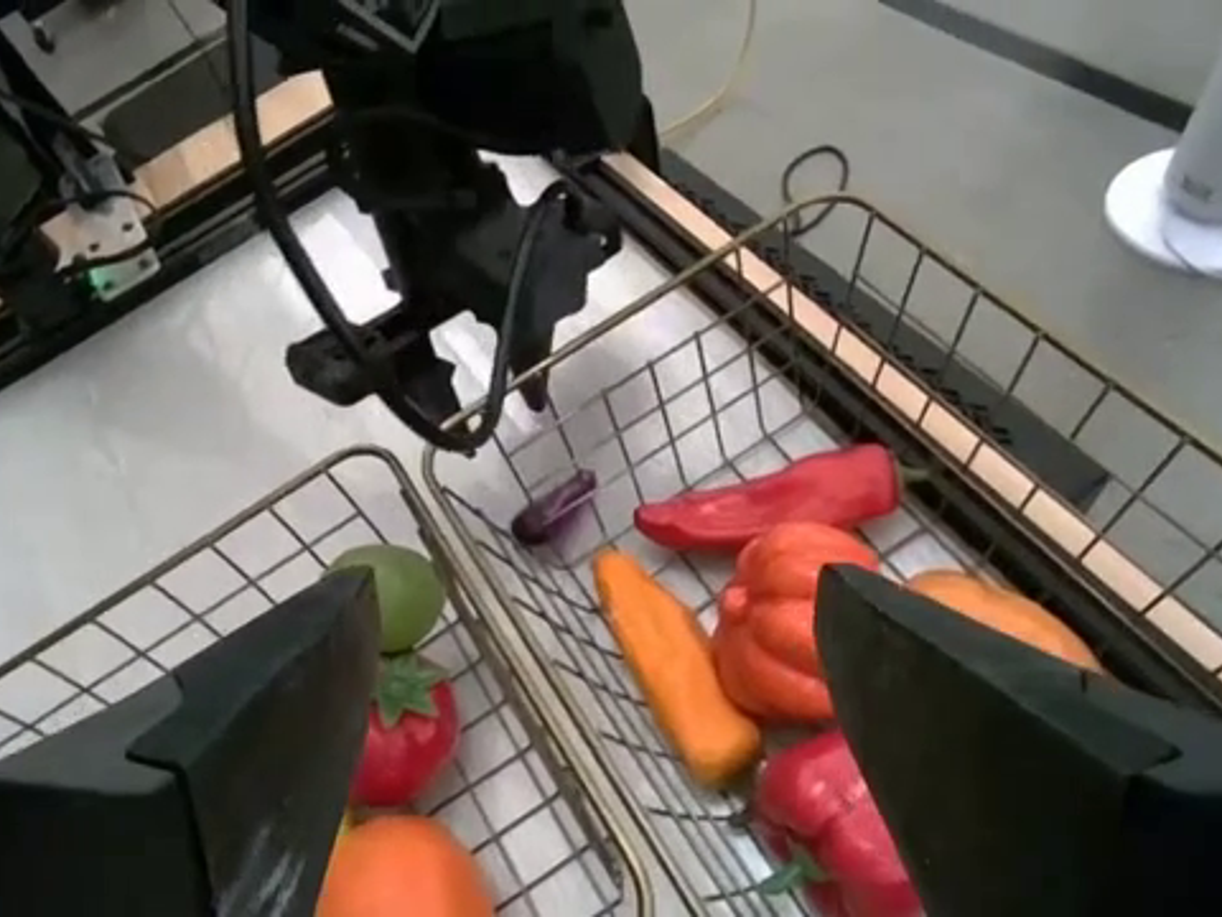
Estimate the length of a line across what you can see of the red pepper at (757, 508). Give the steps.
Physical span ≈ 12.1 cm
Edges: (645, 534), (903, 475)
Apparent span = √((903 - 645)² + (534 - 475)²) = 265 px
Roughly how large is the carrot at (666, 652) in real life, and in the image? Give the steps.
Physical span ≈ 11.7 cm
Edges: (609, 551), (735, 775)
Apparent span = √((735 - 609)² + (775 - 551)²) = 257 px
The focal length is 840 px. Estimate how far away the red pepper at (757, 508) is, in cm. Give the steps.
Distance = focal length × physical span / apparent span = 840 × 12.1 / 265 = 38.4 cm
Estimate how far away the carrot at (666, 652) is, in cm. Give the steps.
Distance = focal length × physical span / apparent span = 840 × 11.7 / 257 = 38.2 cm
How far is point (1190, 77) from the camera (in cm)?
161.6
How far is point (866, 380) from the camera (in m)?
0.43
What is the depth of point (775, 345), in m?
0.47
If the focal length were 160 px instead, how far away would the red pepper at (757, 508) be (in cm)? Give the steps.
Distance = focal length × physical span / apparent span = 160 × 12.1 / 265 = 7.3 cm
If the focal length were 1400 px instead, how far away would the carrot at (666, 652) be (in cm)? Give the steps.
Distance = focal length × physical span / apparent span = 1400 × 11.7 / 257 = 63.7 cm
